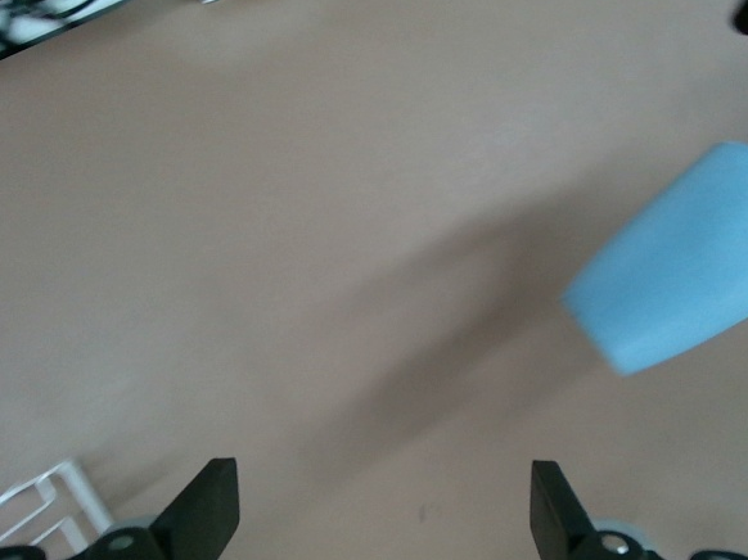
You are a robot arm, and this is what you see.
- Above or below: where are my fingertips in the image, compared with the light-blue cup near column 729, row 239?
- In the image, the fingertips are below the light-blue cup near column 729, row 239.
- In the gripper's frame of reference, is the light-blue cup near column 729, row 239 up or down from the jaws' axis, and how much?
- Shift 8.5 centimetres up.
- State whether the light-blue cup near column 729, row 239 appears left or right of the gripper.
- For the light-blue cup near column 729, row 239, it's right.
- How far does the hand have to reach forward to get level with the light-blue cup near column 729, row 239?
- I'd say 7.1 centimetres.
